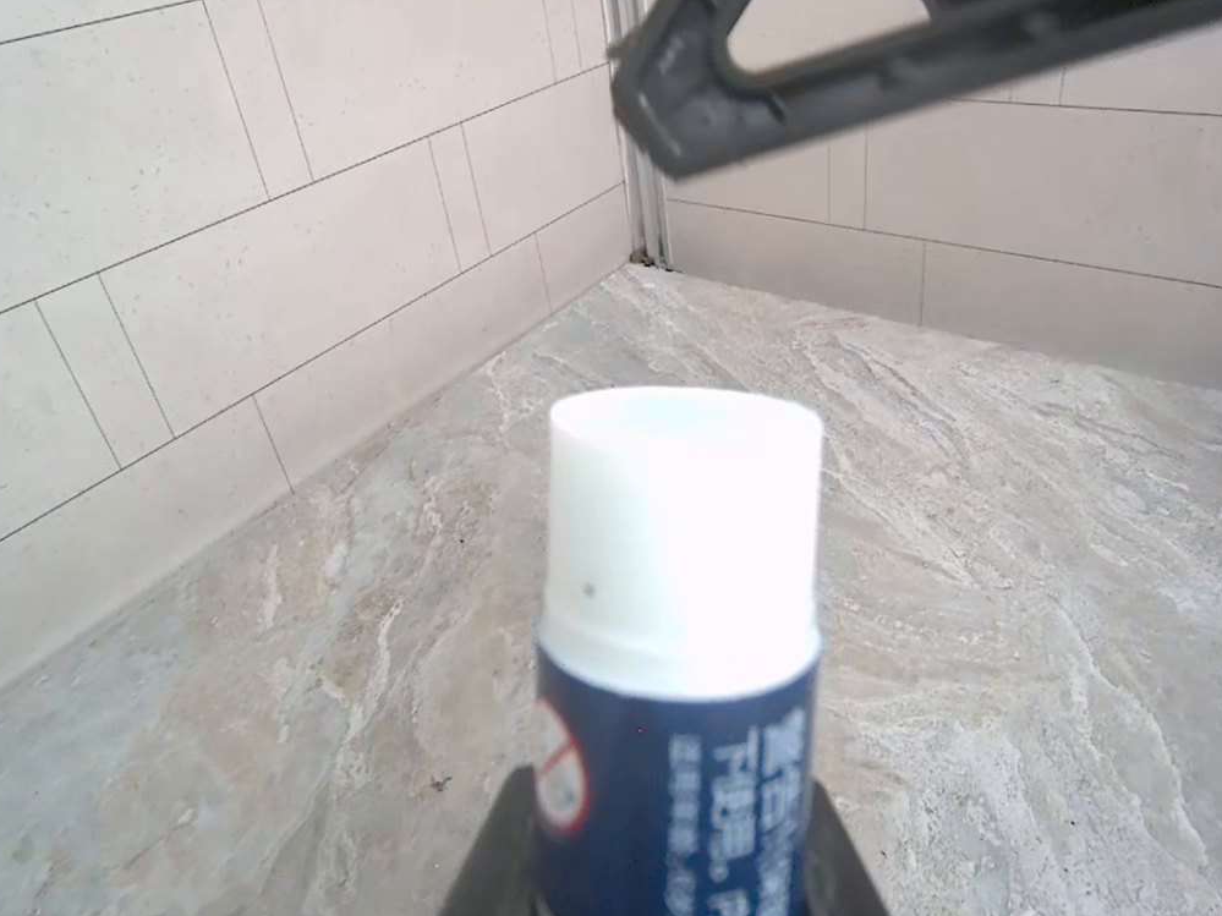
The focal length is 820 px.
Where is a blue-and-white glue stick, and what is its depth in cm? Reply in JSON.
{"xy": [683, 472], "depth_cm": 5.8}
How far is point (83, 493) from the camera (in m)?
0.55
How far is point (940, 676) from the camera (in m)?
0.43
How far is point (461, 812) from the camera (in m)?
0.40
